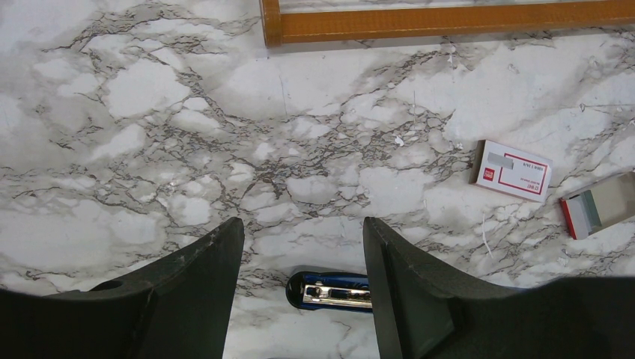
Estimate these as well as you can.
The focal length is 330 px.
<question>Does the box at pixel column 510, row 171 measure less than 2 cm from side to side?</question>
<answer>No</answer>
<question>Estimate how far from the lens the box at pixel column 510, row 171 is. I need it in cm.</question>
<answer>The depth is 27.6 cm.</answer>
